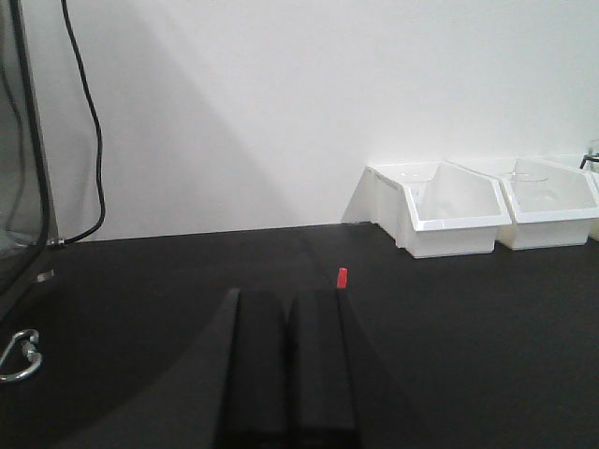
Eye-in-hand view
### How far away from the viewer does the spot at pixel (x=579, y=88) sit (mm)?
The spot at pixel (x=579, y=88) sits about 914 millimeters away.

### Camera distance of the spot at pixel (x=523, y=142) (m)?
It's roughly 0.927 meters from the lens.

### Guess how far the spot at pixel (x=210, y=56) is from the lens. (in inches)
Approximately 31.5 inches.

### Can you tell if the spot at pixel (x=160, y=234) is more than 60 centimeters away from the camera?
yes

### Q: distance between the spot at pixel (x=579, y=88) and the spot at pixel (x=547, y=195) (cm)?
About 25.5 centimeters.

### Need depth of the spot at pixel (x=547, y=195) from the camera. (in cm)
It's 82.7 centimeters away.

